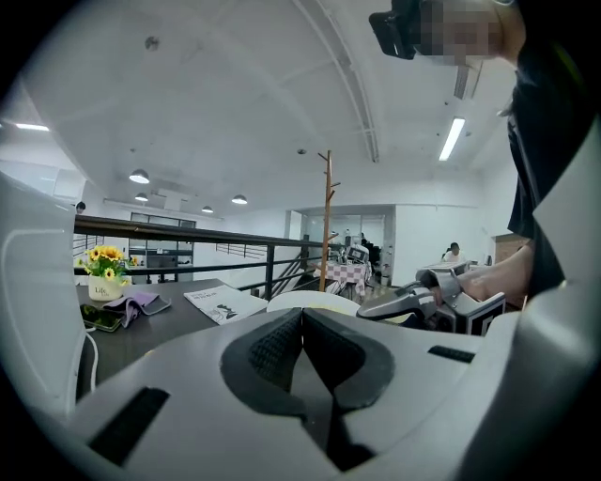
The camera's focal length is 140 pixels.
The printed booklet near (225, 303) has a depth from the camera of 42 cm.
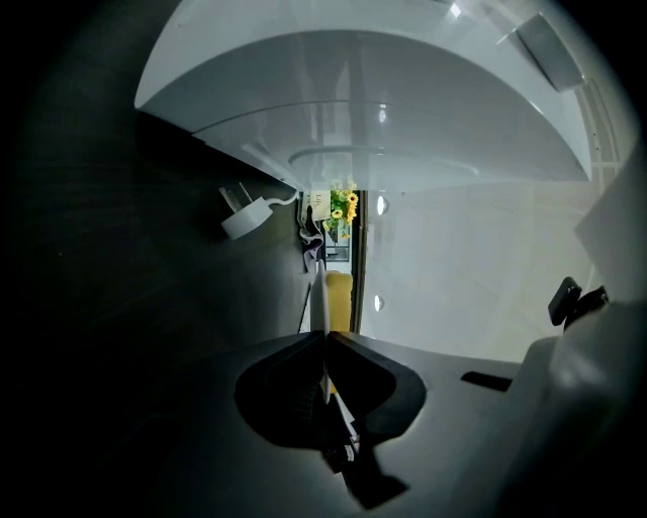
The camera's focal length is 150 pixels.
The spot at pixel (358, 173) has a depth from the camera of 16 cm.
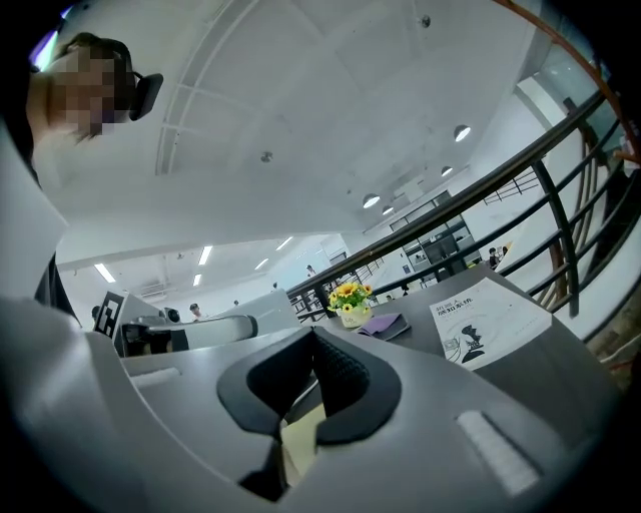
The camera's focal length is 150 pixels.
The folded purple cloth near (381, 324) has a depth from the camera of 41 cm.
